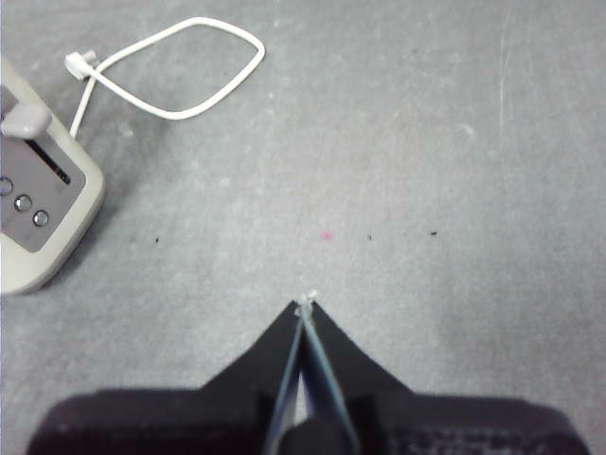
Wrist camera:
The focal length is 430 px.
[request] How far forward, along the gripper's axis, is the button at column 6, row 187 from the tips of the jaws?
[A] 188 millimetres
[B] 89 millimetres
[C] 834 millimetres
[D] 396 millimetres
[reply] [A]
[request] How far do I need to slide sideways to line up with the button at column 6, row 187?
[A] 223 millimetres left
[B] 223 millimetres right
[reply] [A]
